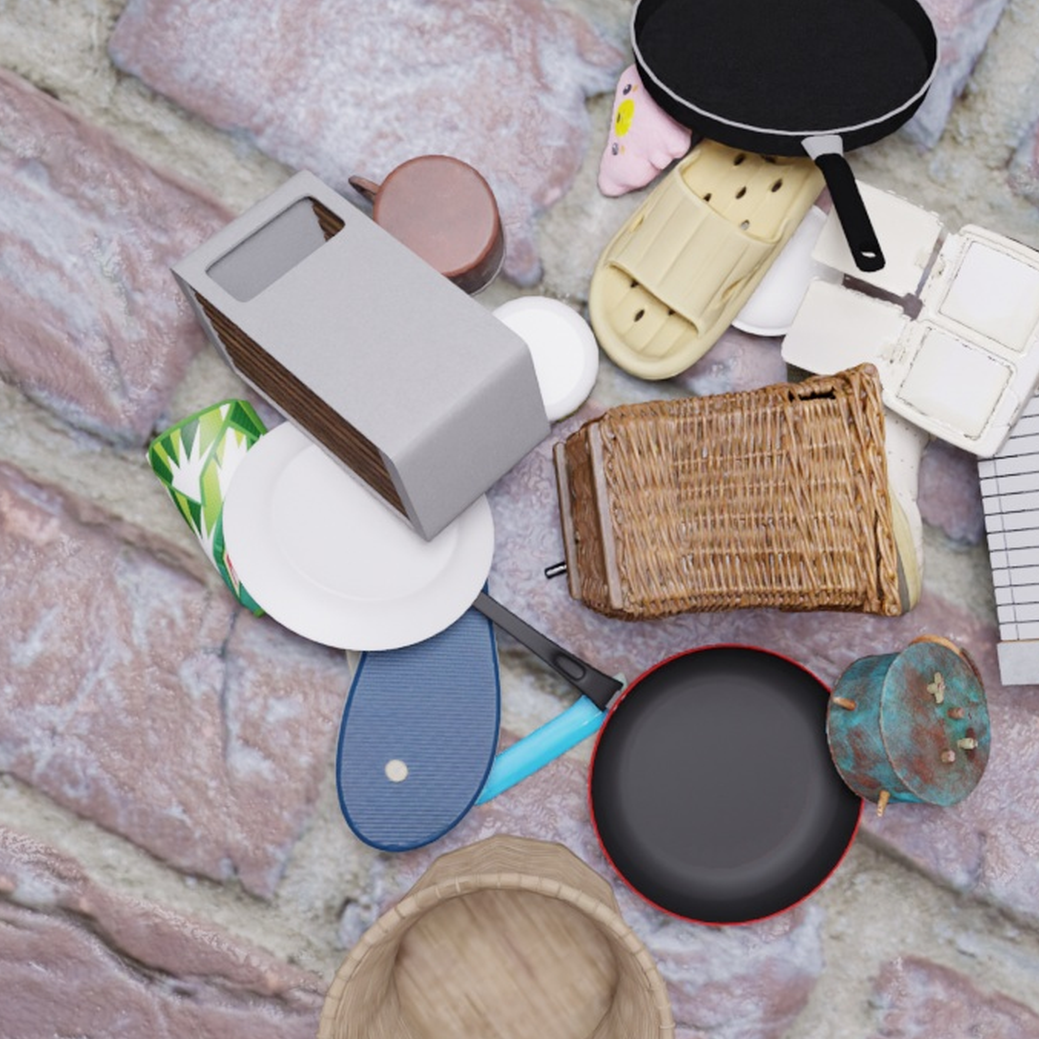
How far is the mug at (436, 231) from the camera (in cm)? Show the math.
Edges: (352, 176), (489, 282)
Real size ≈ 12.6 cm
Size in pixels = √((489 − 352)² + (282 − 176)²) = 173 px
Focal length ≈ 1410 px
Distance from the camera = focal length × real size / size in pixels = 1410 × 12.6 / 173 = 102.7 cm
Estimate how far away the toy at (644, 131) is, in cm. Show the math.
Edges: (628, 65), (627, 193)
Real size ≈ 9.6 cm
Size in pixels = √((628 − 627)² + (193 − 65)²) = 128 px
Distance from the camera = focal length × real size / size in pixels = 1410 × 9.6 / 128 = 105.8 cm
